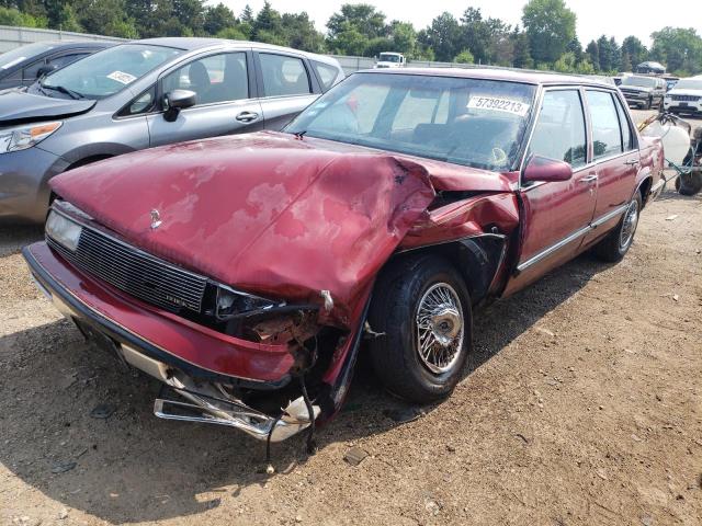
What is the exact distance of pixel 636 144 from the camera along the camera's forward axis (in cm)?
539

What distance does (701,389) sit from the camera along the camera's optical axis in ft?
12.0

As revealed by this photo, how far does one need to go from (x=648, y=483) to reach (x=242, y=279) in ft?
6.93

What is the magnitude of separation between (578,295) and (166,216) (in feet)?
12.1

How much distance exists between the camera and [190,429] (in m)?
2.88

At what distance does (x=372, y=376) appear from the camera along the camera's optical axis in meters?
3.35

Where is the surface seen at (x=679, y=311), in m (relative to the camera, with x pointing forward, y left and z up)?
(4.81, -2.66, -0.39)

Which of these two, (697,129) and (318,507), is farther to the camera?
(697,129)

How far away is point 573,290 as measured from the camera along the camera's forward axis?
5.10 meters

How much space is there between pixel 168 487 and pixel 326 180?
4.84 feet

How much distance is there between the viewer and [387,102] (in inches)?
161

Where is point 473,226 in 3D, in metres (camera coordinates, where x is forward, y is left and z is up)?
(3.06, -0.63, 0.19)

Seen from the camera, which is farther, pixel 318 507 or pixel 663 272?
pixel 663 272

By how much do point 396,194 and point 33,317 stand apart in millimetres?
2571

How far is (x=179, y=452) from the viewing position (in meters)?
2.71

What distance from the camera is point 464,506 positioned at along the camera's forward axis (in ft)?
8.32

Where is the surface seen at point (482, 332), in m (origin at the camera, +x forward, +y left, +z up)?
(4.12, -0.91, -0.48)

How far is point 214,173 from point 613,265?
14.7ft

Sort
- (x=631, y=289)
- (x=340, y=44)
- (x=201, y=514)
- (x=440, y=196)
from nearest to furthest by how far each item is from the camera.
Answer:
(x=201, y=514)
(x=440, y=196)
(x=631, y=289)
(x=340, y=44)

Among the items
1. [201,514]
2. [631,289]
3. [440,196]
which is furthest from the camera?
[631,289]

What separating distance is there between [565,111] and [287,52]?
3.64 m

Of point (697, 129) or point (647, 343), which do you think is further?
point (697, 129)

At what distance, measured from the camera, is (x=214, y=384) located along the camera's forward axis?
239 centimetres
